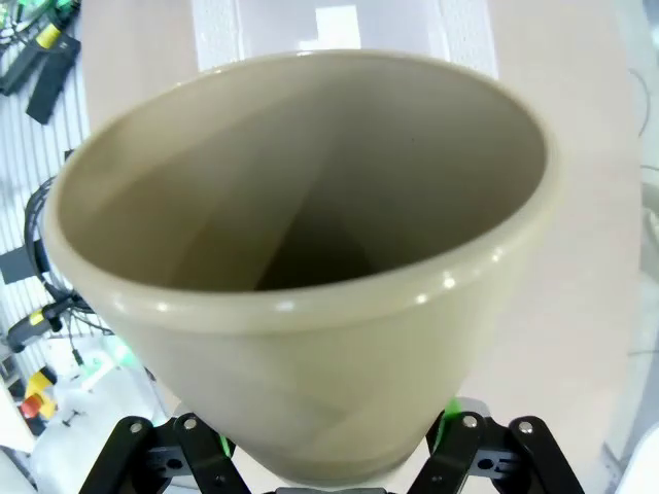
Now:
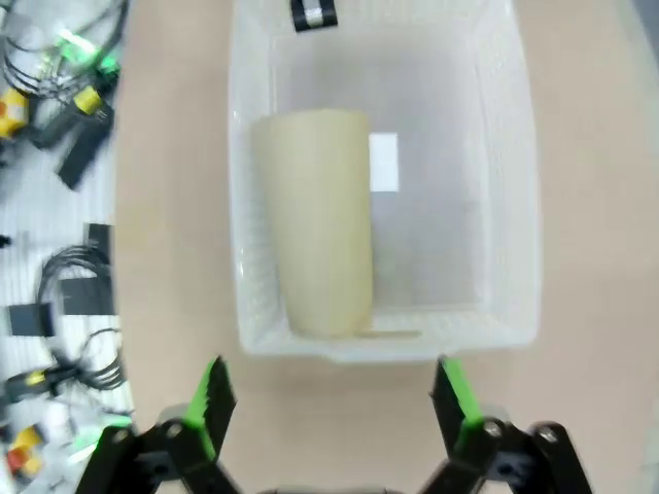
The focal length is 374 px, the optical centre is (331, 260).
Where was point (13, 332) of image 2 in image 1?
[6, 281]
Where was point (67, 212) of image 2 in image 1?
[43, 147]
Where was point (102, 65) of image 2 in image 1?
[60, 3]
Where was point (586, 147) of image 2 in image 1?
[545, 17]
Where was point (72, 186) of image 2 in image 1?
[45, 121]
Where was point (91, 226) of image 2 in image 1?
[66, 153]
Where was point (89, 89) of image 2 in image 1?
[49, 27]
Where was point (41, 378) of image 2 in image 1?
[40, 317]
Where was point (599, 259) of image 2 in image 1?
[567, 121]
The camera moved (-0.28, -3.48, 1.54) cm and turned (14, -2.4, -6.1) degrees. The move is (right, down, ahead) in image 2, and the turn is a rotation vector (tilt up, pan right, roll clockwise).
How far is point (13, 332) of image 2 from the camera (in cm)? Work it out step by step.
Match in image 1: (6, 281)
Lens distortion: too large to triangulate
Depth ~ 52.5 cm
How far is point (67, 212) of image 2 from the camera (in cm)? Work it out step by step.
Match in image 1: (43, 147)
Lens distortion: too large to triangulate
Depth ~ 51.4 cm
